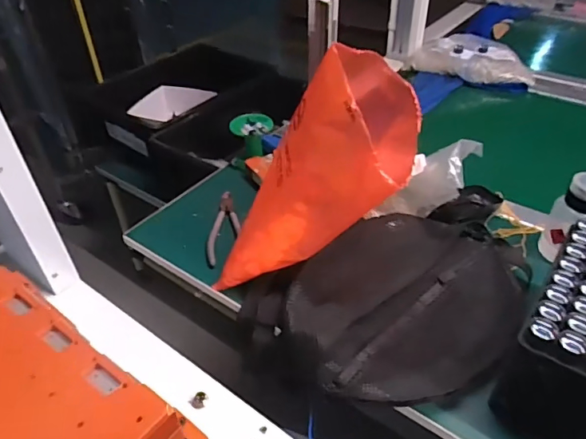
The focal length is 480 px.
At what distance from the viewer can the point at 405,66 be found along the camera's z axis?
42.27 inches

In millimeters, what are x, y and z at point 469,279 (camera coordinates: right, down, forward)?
(207, 71, 559)

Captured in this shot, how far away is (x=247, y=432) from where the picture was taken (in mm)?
480

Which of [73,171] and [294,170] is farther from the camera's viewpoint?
[73,171]

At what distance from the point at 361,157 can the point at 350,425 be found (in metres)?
0.87

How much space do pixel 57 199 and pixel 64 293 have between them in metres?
1.26

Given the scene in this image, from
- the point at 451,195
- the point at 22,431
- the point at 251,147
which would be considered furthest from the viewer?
the point at 251,147

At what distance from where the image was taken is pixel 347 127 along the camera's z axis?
0.48 meters

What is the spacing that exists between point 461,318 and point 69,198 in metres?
1.75

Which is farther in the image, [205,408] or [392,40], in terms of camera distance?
[392,40]

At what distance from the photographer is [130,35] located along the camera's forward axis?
5.410 ft

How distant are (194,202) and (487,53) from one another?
75.0cm

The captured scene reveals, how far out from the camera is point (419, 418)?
480 mm

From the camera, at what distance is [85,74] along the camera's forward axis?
1.65 meters

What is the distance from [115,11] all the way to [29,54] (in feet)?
1.17

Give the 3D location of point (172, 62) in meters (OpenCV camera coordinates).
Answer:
(-0.398, -0.520, 1.582)

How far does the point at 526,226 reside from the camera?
665mm

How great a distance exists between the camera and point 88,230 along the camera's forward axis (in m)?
1.93

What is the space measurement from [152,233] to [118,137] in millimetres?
719

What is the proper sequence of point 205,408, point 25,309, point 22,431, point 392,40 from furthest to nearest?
1. point 392,40
2. point 205,408
3. point 25,309
4. point 22,431

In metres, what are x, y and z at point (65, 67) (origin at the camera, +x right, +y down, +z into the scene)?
(-0.796, -0.531, 1.666)

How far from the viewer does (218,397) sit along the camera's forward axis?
0.51 meters
